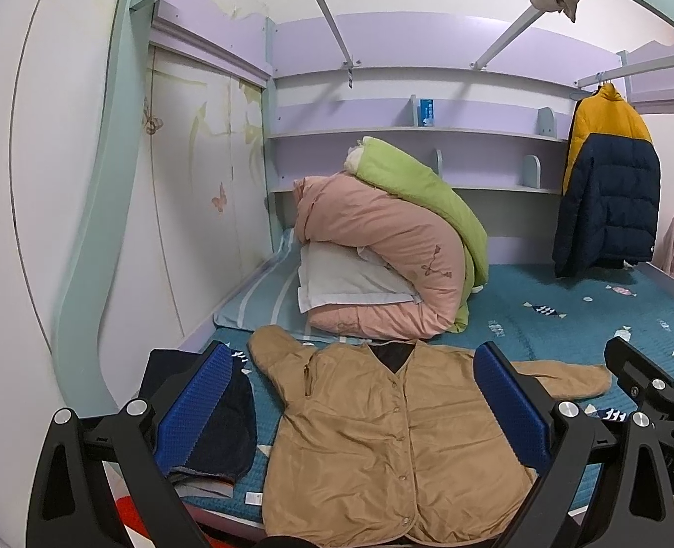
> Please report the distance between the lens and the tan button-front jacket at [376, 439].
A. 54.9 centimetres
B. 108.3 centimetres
A
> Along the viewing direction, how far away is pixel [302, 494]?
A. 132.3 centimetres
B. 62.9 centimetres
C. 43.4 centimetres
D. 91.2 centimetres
C
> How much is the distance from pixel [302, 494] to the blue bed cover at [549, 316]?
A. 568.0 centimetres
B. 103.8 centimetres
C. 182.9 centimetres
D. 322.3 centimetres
B
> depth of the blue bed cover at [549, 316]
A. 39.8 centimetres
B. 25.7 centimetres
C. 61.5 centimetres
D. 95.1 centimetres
D
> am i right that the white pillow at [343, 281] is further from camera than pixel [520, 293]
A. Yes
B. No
B
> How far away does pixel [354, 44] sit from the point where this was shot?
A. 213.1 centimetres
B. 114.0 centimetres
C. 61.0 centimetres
B
